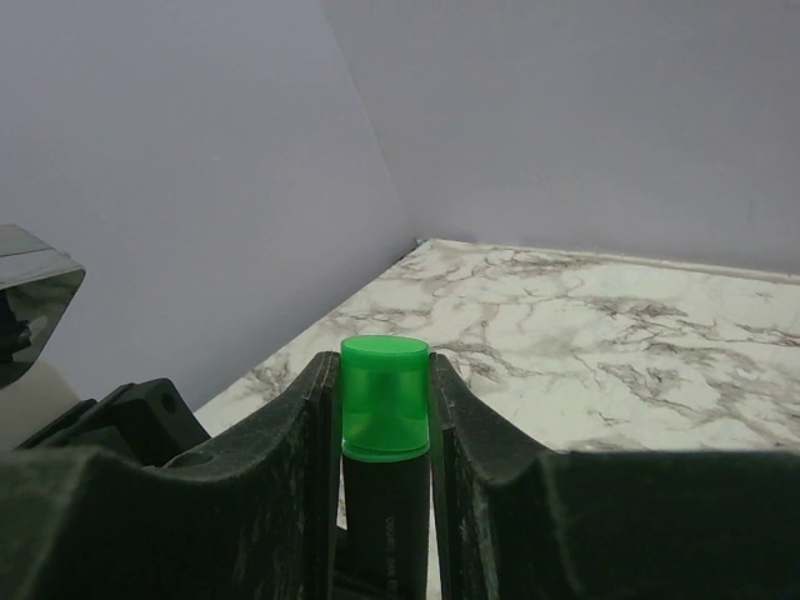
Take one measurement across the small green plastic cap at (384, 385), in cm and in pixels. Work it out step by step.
True size ≈ 3.7 cm
Edge pixels: (384, 335), (386, 461)
Size in pixels = √((386 − 384)² + (461 − 335)²) = 126 px
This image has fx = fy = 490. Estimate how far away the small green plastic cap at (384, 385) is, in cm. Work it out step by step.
Depth = focal length × true size ÷ size in pixels = 490 × 3.7 ÷ 126 = 14.4 cm
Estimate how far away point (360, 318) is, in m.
0.680
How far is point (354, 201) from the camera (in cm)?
78.6
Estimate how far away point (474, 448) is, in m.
0.077
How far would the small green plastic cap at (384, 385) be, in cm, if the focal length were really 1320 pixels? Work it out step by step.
Depth = focal length × true size ÷ size in pixels = 1320 × 3.7 ÷ 126 = 38.8 cm
